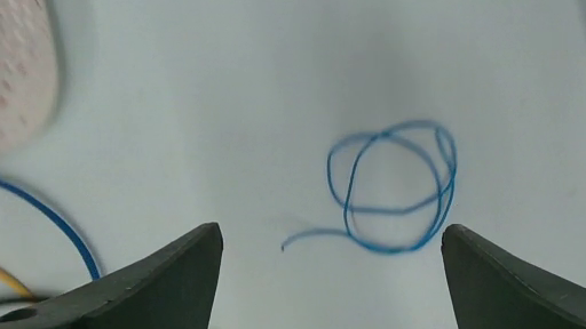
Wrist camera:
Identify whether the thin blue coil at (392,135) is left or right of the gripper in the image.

right

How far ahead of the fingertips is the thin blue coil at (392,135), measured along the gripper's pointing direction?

118 millimetres

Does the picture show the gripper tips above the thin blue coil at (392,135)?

no

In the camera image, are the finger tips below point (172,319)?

no

